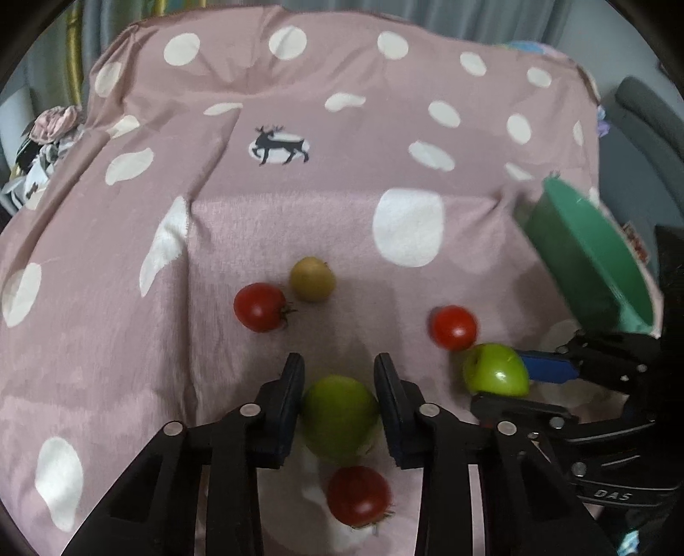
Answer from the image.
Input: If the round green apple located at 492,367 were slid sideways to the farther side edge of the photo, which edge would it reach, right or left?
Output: left
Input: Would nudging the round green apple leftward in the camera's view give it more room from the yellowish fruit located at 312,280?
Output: no
